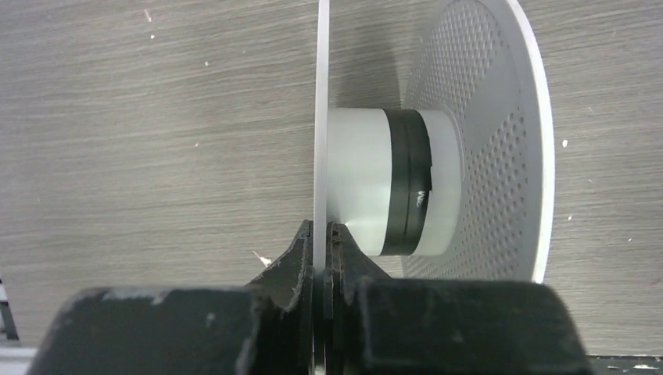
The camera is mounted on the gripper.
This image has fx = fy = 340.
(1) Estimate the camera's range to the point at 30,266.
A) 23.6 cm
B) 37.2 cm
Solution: B)
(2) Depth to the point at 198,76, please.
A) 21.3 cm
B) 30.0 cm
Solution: B)
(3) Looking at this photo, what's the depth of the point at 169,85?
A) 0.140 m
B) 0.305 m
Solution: B)
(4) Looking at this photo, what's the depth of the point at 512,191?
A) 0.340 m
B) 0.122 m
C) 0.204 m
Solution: B)
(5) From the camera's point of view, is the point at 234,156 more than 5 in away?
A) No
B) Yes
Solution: B)
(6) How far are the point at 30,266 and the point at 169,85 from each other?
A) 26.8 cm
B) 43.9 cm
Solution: A)
